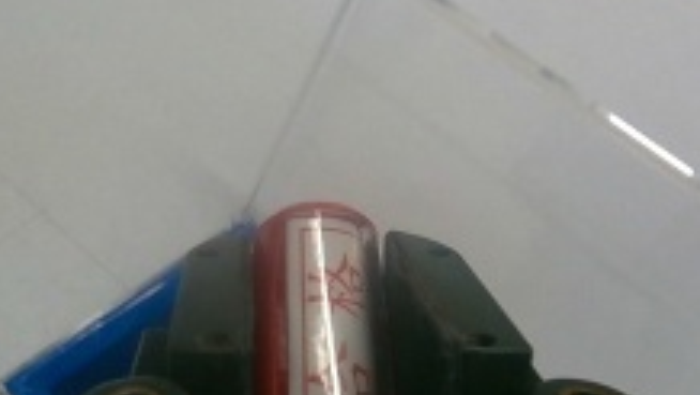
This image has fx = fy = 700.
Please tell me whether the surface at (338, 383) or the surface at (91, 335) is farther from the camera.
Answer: The surface at (91, 335).
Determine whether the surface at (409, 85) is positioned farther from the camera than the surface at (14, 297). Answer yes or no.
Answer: Yes.
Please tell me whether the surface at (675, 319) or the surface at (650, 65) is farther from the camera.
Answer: The surface at (650, 65).
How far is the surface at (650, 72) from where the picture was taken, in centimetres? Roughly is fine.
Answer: 31 cm.
